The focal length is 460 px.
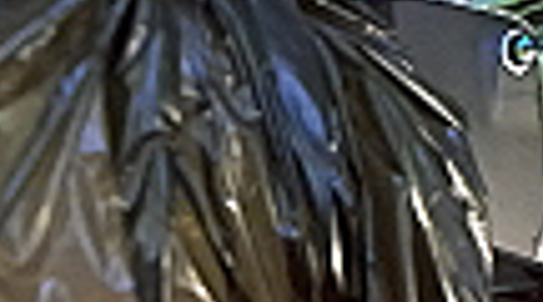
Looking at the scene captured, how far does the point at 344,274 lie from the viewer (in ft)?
0.417

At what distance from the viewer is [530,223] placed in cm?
56.7

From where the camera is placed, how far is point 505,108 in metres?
0.575

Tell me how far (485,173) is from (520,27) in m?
0.194

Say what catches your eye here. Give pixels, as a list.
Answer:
- black trash bag (218, 173)

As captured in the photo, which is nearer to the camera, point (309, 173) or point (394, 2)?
point (309, 173)

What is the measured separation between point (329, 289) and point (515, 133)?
53.9cm

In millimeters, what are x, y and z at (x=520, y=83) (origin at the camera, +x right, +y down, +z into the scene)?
(315, -86, 586)

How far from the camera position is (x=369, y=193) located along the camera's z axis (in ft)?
0.433

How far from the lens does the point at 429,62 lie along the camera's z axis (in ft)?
1.774

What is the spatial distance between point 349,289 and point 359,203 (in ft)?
0.080

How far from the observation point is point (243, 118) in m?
0.133

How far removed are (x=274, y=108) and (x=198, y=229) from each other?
41mm

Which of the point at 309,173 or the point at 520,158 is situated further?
the point at 520,158

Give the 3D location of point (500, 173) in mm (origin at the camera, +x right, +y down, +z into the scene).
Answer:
(279, 28, 559)

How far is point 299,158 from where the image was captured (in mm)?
130

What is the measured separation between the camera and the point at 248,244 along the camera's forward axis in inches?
4.88
